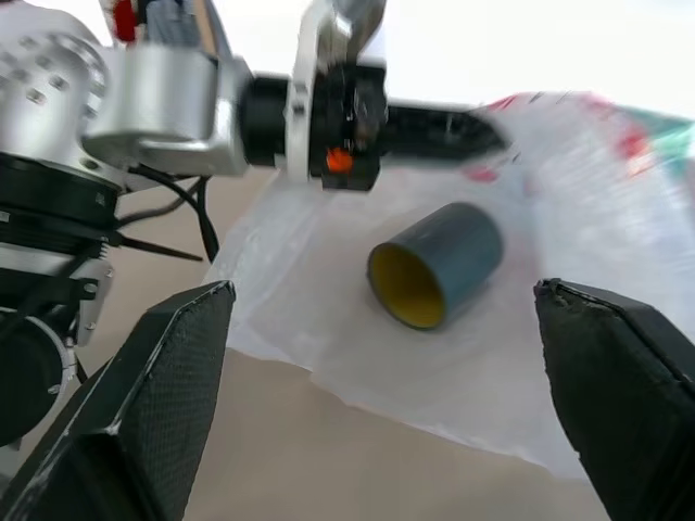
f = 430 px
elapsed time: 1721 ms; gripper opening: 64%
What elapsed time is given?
1721 ms
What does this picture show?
A dark blue-grey cup with a yellow inside lies on its side on a white plastic bag, with black gripper fingers in front and another robot arm reaching in from the left.
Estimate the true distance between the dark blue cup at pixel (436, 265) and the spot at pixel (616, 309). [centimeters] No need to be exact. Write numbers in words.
twenty-one centimetres
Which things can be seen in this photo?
A cup, a crinkled plastic bag, a beige surface, a silver and black robot arm with cables, and black gripper fingers are in view.
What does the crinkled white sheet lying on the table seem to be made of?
It seems to be made of thin, translucent plastic, like a bag.
